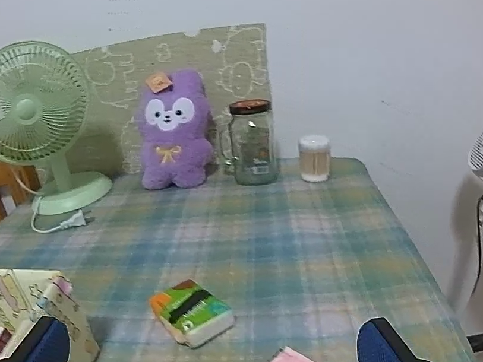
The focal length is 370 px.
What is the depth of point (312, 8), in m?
0.583
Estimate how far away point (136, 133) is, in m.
0.740
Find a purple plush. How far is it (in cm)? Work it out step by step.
Position in the image: (173, 117)
Endpoints: (140, 133), (207, 126)
Size in pixels = √((207 − 140)² + (133 − 126)²) = 67 px
Real size ≈ 12.3 cm
Distance = focal length × real size / size in pixels = 370 × 12.3 / 67 = 67.9 cm
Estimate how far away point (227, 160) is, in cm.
73.4
